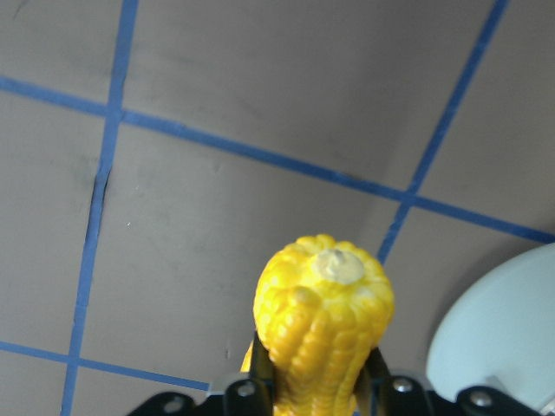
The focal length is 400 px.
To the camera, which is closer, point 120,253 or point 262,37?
point 262,37

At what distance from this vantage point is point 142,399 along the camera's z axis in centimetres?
40.4

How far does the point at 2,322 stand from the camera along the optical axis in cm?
35.9

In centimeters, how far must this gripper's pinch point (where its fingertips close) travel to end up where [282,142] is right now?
18.3

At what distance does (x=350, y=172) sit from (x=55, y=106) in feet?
0.738

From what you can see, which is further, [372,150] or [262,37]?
[372,150]

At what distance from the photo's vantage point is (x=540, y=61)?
29.3cm

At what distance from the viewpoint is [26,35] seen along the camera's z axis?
10.63 inches

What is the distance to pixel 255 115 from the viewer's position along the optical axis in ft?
0.979

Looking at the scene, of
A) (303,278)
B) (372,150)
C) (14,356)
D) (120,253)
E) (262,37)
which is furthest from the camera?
(14,356)

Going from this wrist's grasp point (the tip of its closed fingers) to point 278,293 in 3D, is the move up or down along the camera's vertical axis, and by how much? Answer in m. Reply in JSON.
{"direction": "up", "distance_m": 0.032}

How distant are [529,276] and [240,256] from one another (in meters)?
0.227

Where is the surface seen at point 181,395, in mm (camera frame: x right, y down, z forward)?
(-27, 52, 110)

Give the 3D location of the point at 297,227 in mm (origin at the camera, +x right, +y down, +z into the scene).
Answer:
(13, 17, 336)

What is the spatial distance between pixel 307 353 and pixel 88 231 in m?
0.268

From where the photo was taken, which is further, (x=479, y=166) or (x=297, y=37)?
(x=479, y=166)

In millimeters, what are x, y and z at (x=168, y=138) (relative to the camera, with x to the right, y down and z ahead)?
(-85, -52, 302)

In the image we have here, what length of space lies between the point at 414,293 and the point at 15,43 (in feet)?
1.214

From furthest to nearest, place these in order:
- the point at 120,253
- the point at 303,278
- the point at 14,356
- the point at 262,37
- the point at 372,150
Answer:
1. the point at 14,356
2. the point at 120,253
3. the point at 372,150
4. the point at 262,37
5. the point at 303,278

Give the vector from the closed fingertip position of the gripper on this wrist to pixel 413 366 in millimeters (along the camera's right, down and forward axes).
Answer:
(120, 101, 240)

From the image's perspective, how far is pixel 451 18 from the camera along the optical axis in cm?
27.8

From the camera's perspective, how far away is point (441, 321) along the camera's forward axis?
1.248 feet

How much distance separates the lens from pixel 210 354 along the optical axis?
384 mm

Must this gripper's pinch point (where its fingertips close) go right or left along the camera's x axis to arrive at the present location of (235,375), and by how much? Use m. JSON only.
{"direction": "left", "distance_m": 0.026}

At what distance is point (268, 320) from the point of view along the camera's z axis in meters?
0.124

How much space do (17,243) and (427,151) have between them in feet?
1.118
